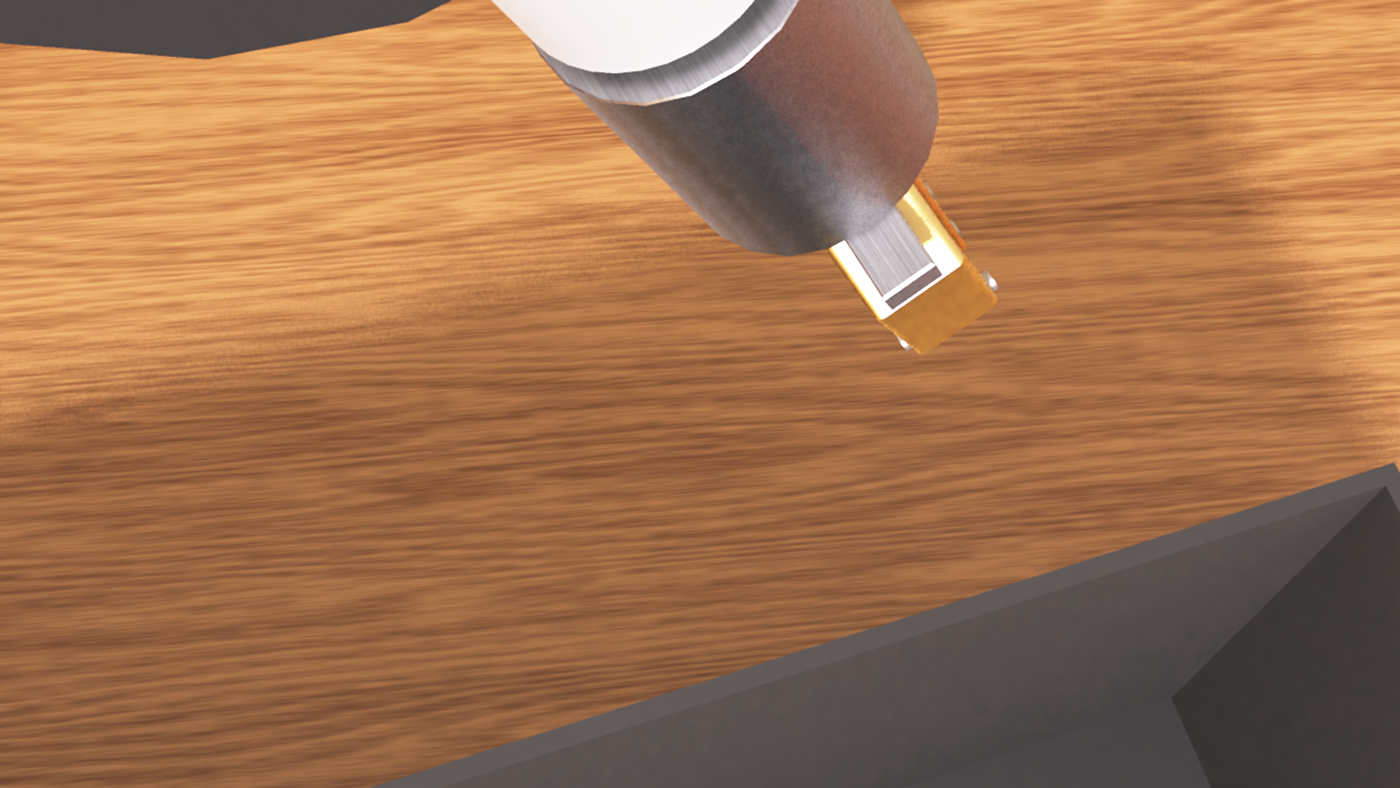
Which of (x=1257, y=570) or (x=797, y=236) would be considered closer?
(x=797, y=236)

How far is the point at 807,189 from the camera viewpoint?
1.070 ft

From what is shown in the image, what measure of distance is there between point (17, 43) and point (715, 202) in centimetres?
14.6

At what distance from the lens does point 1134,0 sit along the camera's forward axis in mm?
652

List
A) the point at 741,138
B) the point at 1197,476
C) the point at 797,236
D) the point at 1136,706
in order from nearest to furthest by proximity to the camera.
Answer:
the point at 741,138 → the point at 797,236 → the point at 1136,706 → the point at 1197,476

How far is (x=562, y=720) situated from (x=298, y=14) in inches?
13.95

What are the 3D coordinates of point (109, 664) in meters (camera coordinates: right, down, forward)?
(-0.168, 0.077, 0.543)

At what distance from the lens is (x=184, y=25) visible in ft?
0.693

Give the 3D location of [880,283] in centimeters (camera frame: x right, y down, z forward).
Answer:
(3.2, -2.0, 34.0)

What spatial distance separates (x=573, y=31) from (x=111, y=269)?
352 mm

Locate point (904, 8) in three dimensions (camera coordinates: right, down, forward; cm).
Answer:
(6.9, -13.1, 64.7)

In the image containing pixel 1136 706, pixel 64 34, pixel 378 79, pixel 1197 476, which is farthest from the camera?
pixel 378 79

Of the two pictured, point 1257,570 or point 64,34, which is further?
point 1257,570

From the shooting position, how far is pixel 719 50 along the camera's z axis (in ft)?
0.957

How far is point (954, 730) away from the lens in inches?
19.04

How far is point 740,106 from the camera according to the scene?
29.8cm

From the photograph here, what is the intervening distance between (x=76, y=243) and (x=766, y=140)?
35.4cm

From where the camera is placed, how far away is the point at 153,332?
1.923 feet

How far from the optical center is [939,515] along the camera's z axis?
0.572 m

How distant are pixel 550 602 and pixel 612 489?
0.130 ft

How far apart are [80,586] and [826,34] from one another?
0.340 meters

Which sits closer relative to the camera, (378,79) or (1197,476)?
(1197,476)

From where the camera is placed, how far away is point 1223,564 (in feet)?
1.356
